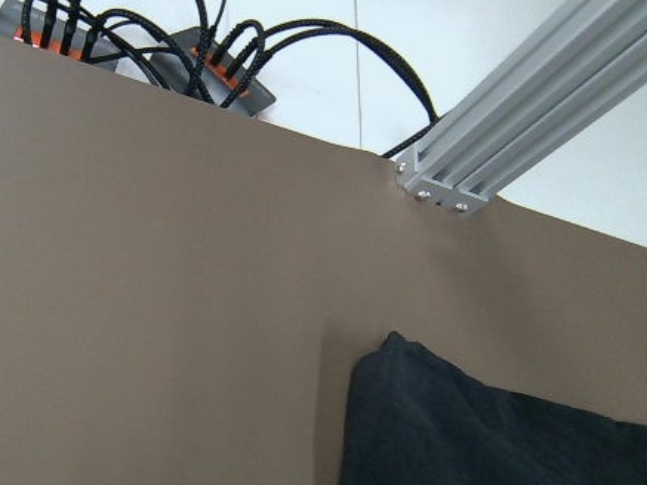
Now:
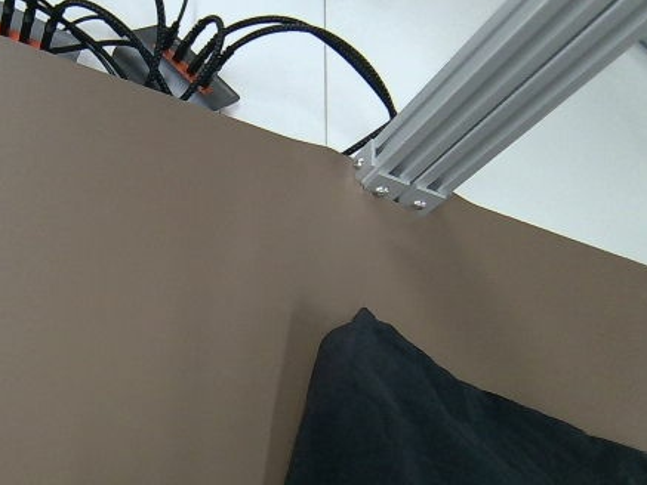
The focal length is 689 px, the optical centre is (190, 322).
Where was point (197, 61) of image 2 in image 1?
[235, 65]
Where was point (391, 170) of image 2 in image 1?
[434, 175]
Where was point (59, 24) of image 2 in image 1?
[100, 32]
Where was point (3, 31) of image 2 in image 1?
[44, 43]
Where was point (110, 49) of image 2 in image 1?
[148, 56]
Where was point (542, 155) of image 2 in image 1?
[576, 147]
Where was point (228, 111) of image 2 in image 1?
[265, 114]
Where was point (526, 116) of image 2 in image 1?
[572, 123]
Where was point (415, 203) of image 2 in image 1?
[457, 206]
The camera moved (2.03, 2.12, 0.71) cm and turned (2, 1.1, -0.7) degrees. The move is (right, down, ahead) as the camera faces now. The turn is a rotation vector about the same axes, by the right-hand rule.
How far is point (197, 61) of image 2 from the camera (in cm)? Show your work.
In image 1: (235, 65)
Lens distortion: small
Without the rotation = (235, 65) rotated by (-2, -1.1, 0.7) degrees = (224, 93)
Disparity in y = 93 - 61 = 32 px
Pixels from centre = 93 - 322 = -229 px
Depth = (focal length * move down - pixels from centre * move ahead) / disparity = (689 * 2.12 - (-229) * 0.71) / 32 = (1460.68 - (-162.59)) / 32 = 1623.27 / 32 = 50.7 cm
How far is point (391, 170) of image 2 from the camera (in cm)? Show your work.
In image 1: (434, 175)
Lens distortion: small
Without the rotation = (434, 175) rotated by (-2, -1.1, 0.7) degrees = (419, 204)
Disparity in y = 204 - 170 = 34 px
Pixels from centre = 204 - 322 = -118 px
Depth = (focal length * move down - pixels from centre * move ahead) / disparity = (689 * 2.12 - (-118) * 0.71) / 34 = (1460.68 - (-83.78)) / 34 = 1544.46 / 34 = 45.4 cm
